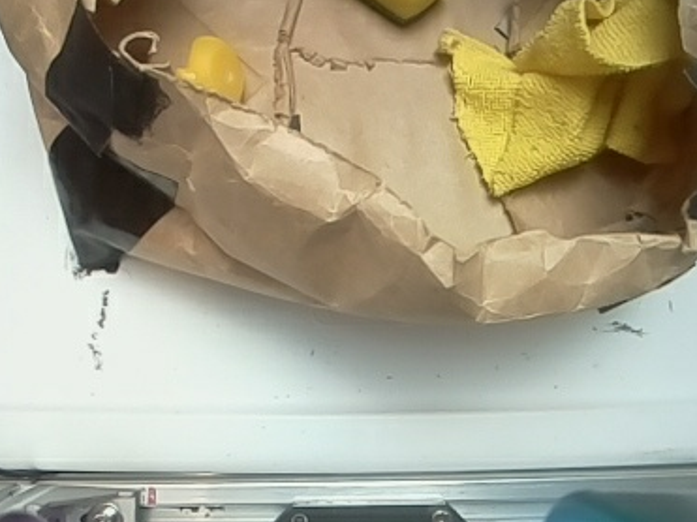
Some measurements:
Give the depth of the yellow cloth at <557, 91> relative to the camera.
a) 64 mm
b) 553 mm
c) 269 mm
d) 131 mm
c)
please estimate depth for the spot at <59, 273>
a) 540 mm
b) 140 mm
c) 275 mm
c)
How far is the spot at <408, 468> from where the picture was taken?
a) 275 mm
b) 142 mm
a)
